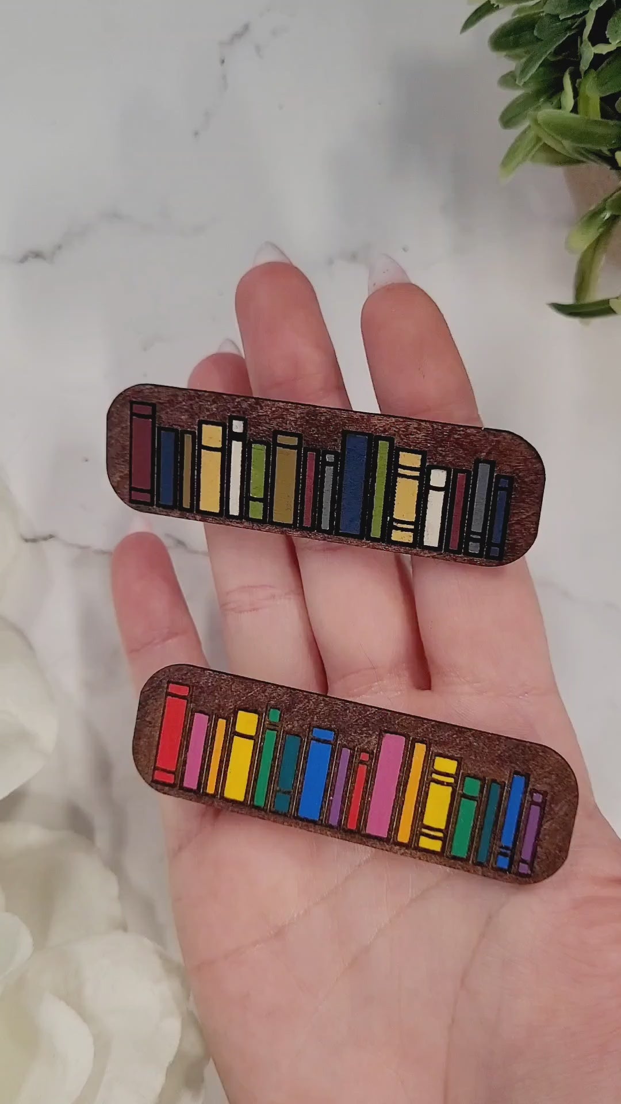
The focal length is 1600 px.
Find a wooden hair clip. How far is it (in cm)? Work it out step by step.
Location: (356, 772)
Edge pixels: (137, 719), (571, 825)
Apparent size = sqrt((571 - 137)^2 + (825 - 719)^2) = 447 px
Actual size: about 7.8 cm
Distance = focal length * actual size / apparent size = 1600 * 7.8 / 447 = 27.9 cm
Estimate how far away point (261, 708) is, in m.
0.281
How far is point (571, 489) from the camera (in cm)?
31.3
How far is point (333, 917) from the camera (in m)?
0.282
